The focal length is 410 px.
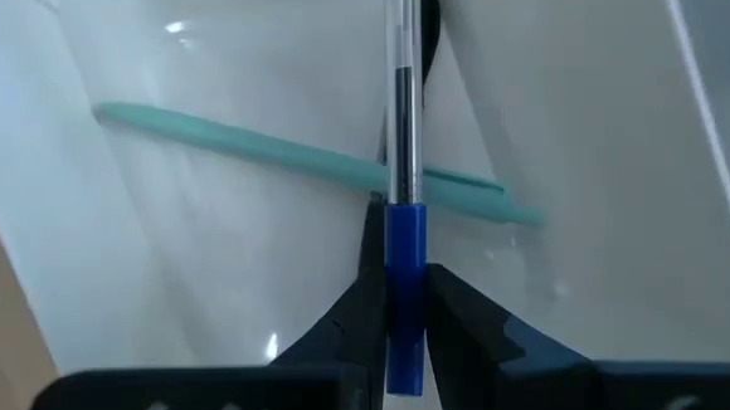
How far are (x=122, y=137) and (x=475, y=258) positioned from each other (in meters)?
0.130

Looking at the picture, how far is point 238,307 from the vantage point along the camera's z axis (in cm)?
14.4

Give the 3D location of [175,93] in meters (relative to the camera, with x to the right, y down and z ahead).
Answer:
(-0.065, -0.038, 0.140)

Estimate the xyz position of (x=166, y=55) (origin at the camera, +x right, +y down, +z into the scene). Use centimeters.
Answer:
(-6.7, -5.1, 13.9)

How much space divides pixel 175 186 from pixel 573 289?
0.471 feet

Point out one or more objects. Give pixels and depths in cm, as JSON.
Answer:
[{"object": "blue pen", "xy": [402, 237], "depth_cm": 9.6}, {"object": "white bin", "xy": [249, 237], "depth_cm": 14.4}]

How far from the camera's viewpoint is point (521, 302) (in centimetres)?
15.0

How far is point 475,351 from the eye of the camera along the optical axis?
0.066 m

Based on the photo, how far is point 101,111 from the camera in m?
0.136

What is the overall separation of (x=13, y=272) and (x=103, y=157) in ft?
0.153

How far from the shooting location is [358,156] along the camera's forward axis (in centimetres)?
14.4

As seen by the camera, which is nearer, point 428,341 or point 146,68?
point 428,341

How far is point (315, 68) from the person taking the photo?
14.3 cm

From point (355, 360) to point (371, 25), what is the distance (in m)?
0.121

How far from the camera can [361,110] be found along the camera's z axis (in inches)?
5.70

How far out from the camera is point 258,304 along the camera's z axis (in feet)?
0.474

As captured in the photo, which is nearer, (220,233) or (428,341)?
(428,341)
